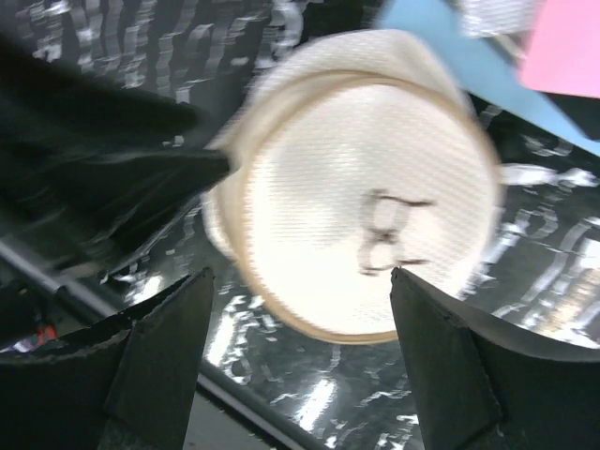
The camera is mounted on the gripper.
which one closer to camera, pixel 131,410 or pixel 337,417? pixel 131,410
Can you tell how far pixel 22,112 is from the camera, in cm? 11.8
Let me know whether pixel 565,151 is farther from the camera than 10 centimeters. yes
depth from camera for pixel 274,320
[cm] 31.5
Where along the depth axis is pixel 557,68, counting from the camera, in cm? 18.8
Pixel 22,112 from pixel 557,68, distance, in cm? 23.9
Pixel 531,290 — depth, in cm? 24.0
